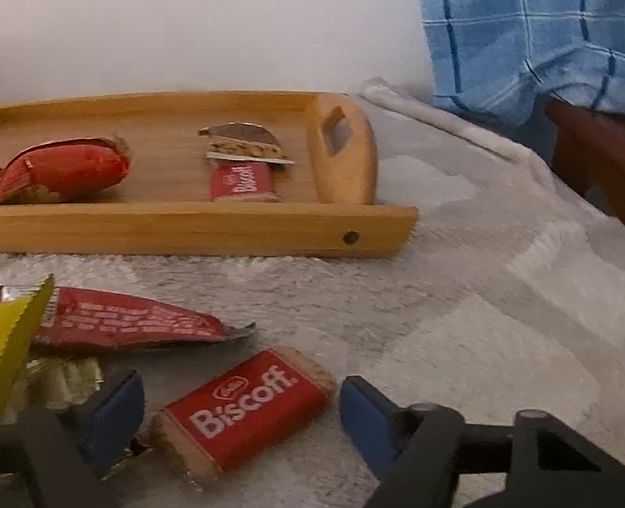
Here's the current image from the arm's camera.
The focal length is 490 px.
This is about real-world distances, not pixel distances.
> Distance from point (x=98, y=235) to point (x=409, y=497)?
In the real scene, point (x=409, y=497) and point (x=98, y=235) are separated by 20.4 centimeters, point to point.
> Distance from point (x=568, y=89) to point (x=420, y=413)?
In the real scene, point (x=420, y=413) and point (x=568, y=89) are separated by 54.5 centimeters, point to point.
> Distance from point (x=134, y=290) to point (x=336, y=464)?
In the real scene, point (x=336, y=464) and point (x=134, y=290) are separated by 12.1 centimeters, point to point.
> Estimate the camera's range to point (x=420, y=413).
Looking through the camera, point (x=420, y=413) is about 9.3 centimeters away.
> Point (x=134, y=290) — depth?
The camera sees point (x=134, y=290) at a depth of 21.5 centimeters.
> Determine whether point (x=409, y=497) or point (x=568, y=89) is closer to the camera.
Between point (x=409, y=497) and point (x=568, y=89), the one more in the foreground is point (x=409, y=497).
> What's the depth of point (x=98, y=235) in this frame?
The estimated depth of point (x=98, y=235) from the camera is 22.5 centimeters.
